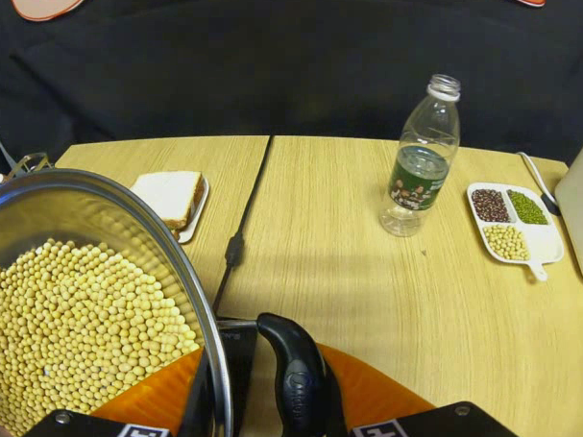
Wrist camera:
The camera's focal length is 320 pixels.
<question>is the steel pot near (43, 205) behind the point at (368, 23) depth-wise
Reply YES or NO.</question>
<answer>NO</answer>
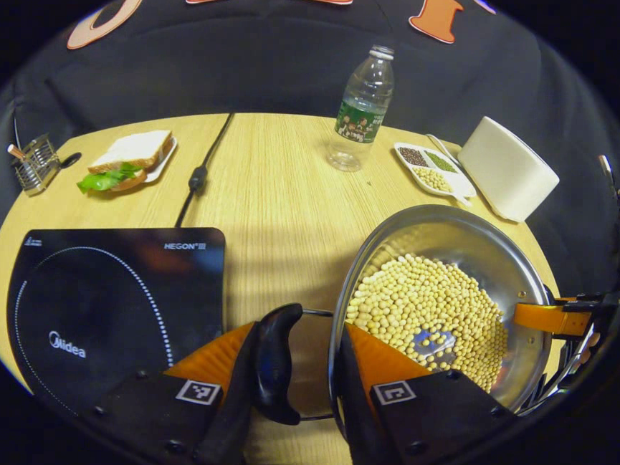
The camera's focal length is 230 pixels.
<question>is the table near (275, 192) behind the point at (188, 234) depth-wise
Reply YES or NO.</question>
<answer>YES</answer>
